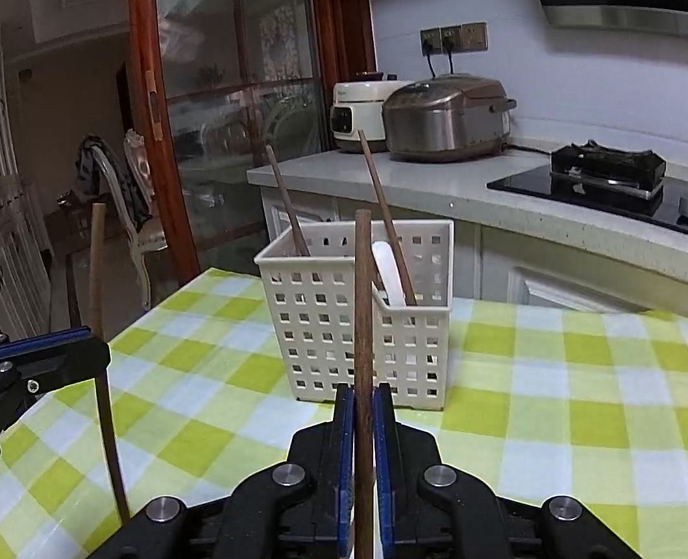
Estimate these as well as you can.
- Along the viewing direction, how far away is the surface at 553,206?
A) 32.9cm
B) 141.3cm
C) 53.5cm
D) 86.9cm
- C)
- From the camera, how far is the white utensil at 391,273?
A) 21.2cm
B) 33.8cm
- B)
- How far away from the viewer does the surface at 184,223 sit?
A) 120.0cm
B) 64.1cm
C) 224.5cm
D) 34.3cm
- A)
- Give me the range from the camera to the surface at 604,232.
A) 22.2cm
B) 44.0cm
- B)
